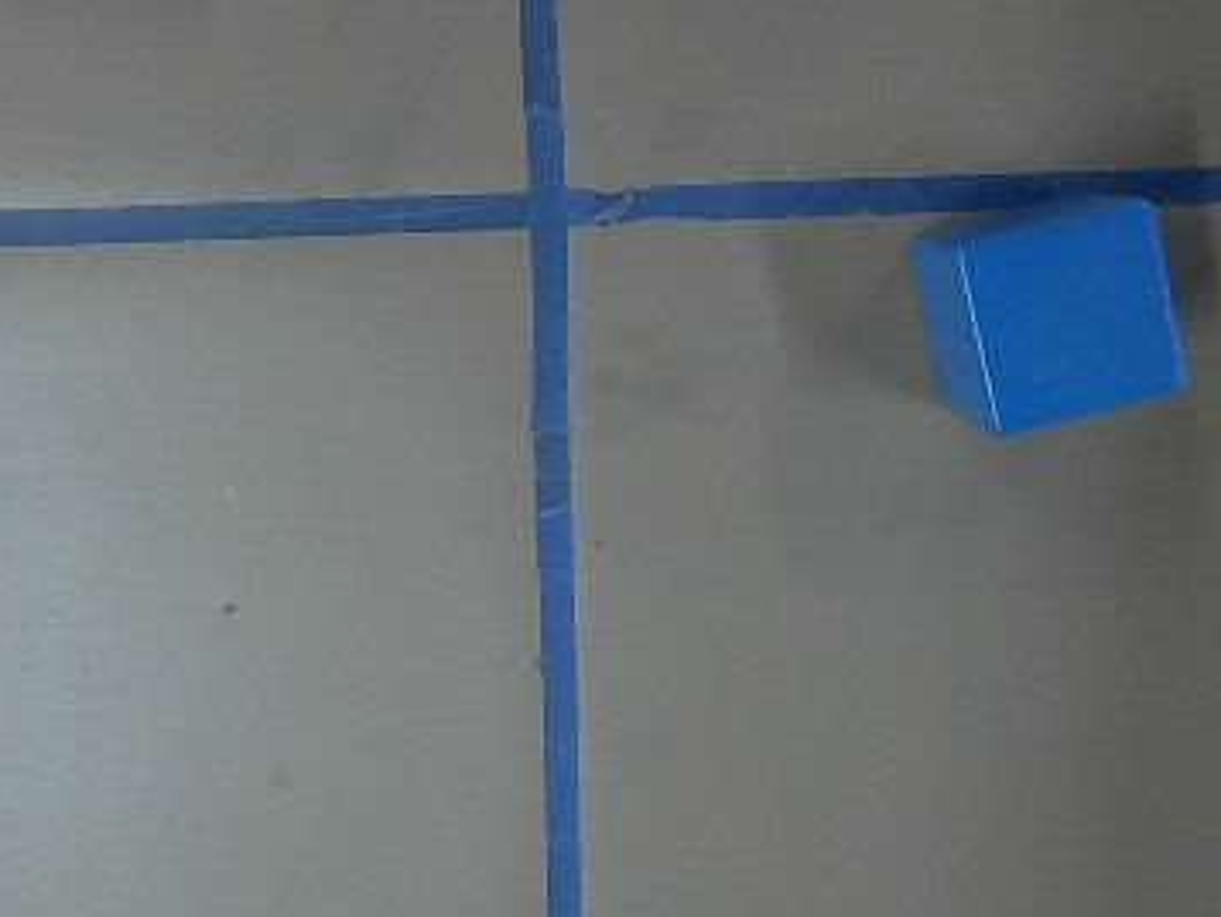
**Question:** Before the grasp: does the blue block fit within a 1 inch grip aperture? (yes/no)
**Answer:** No.

